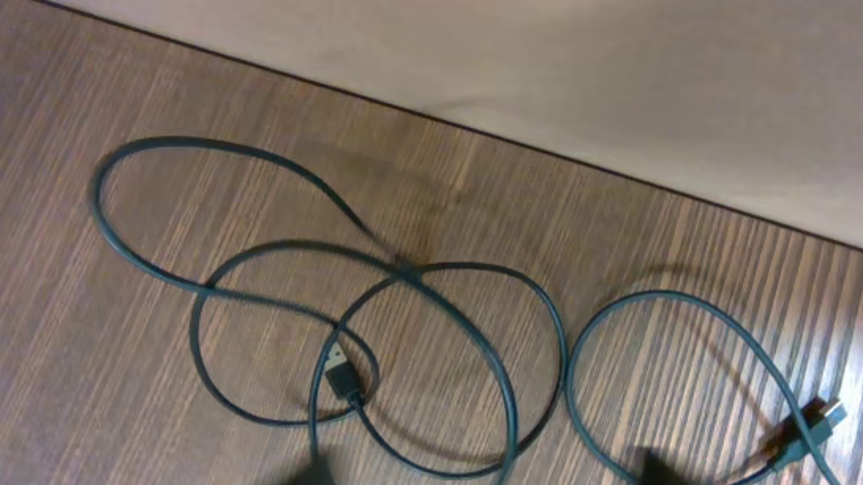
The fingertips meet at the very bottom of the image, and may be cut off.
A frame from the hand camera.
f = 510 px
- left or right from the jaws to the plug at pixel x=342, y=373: left
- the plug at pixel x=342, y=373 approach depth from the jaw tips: 160 millimetres
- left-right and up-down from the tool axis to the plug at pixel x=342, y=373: left by 83 millimetres; down by 89 millimetres
